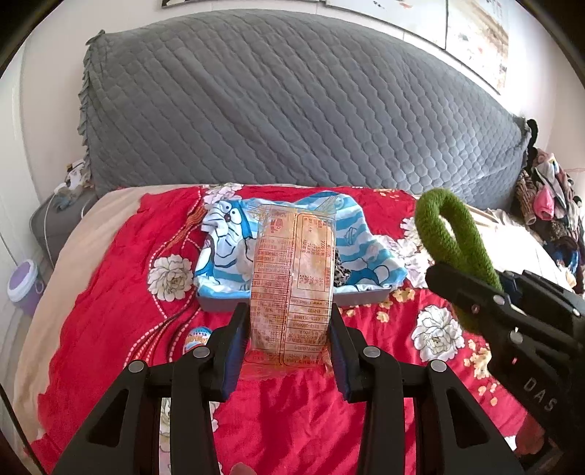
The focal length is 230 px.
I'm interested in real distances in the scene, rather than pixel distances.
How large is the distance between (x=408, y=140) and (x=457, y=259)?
2.405ft

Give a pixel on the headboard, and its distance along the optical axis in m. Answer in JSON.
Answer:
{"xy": [293, 110], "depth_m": 0.556}

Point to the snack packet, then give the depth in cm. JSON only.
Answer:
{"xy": [293, 285], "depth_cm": 10.1}

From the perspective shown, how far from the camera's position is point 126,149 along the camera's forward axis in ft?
1.683

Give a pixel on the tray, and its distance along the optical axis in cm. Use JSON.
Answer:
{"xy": [361, 297], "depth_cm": 33.6}

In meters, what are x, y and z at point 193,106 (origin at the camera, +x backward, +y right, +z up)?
(-0.499, -0.269, 0.405)

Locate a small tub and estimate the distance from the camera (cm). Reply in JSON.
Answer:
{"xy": [196, 338], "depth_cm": 25.1}

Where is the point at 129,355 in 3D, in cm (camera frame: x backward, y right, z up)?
(-22.5, -21.9, -14.3)

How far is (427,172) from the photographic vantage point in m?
0.709

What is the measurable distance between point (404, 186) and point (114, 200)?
97.4 centimetres

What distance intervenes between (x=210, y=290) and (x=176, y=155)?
0.493 m

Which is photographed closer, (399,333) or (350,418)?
(350,418)

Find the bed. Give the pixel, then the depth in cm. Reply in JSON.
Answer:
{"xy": [110, 292], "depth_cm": 28.6}

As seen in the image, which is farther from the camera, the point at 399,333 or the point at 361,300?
the point at 361,300

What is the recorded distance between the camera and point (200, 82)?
18.20 inches

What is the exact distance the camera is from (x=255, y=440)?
0.189 metres

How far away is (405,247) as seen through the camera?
446 mm

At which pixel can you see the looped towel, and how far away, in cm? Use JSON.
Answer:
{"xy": [453, 241], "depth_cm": 10.3}

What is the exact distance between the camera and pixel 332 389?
24.2 cm

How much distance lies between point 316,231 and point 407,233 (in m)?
0.448

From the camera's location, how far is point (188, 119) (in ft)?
1.697

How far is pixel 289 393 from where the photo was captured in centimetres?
23.7

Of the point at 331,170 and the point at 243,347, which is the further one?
the point at 331,170
